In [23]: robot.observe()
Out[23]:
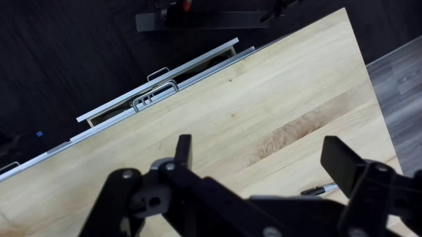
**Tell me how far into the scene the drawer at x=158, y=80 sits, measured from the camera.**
40.1 inches

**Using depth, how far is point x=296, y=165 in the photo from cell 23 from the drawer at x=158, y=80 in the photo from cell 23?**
27.8 inches

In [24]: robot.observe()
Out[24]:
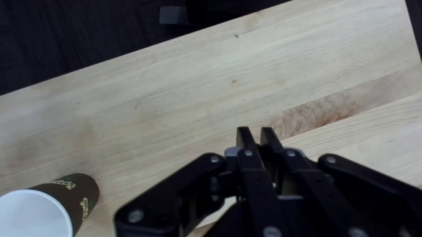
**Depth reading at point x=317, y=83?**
14.3 inches

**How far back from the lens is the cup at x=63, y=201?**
10.3 inches

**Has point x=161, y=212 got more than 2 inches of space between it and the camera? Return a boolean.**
True

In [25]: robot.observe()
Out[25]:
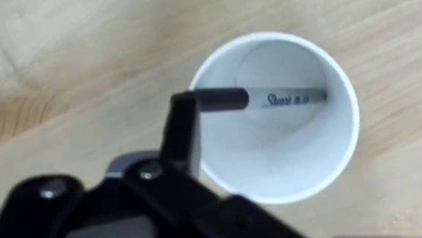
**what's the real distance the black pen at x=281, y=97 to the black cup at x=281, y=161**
1.7 inches

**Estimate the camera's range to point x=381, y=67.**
14.4 inches

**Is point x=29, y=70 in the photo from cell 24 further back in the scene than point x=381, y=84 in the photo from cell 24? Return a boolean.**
True

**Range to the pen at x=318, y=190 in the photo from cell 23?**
19.7 inches

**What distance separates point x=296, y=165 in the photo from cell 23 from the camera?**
19.4 inches

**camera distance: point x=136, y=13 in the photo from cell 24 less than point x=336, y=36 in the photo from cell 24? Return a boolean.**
False

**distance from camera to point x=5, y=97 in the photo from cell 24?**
13.5 inches

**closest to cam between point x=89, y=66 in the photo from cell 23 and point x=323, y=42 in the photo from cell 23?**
Point x=323, y=42 in the photo from cell 23

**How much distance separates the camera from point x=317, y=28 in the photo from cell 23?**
18.0 inches

